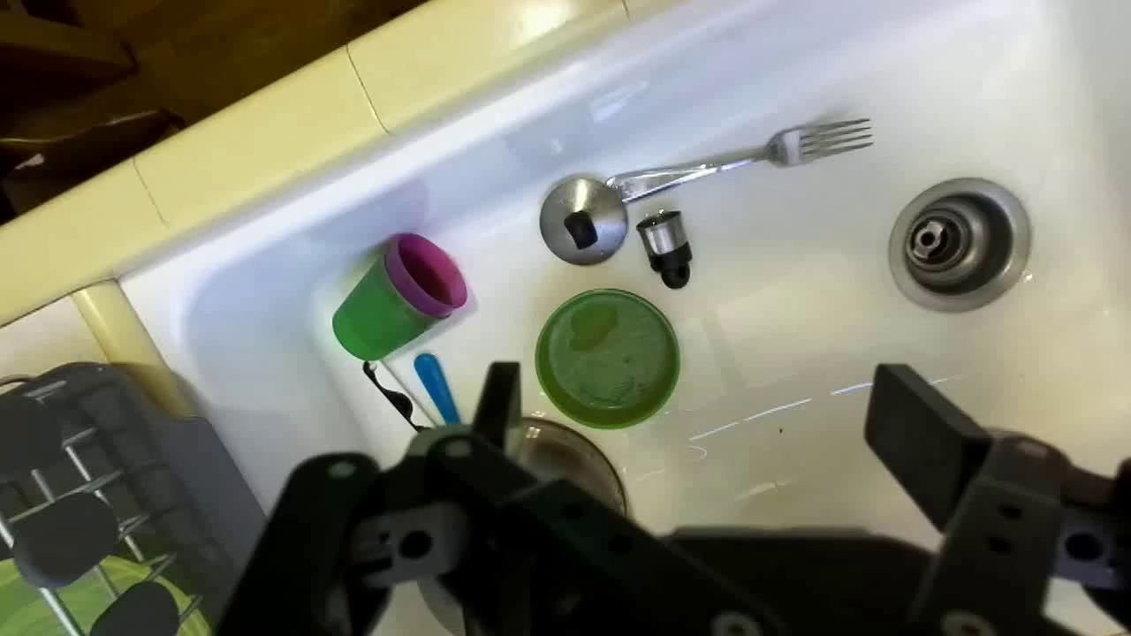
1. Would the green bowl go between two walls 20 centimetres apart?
Yes
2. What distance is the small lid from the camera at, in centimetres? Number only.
54.0
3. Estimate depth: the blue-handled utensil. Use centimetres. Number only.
60.3
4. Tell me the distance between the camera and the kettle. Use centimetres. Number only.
55.7
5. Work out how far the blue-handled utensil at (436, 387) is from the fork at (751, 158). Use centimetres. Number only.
34.2
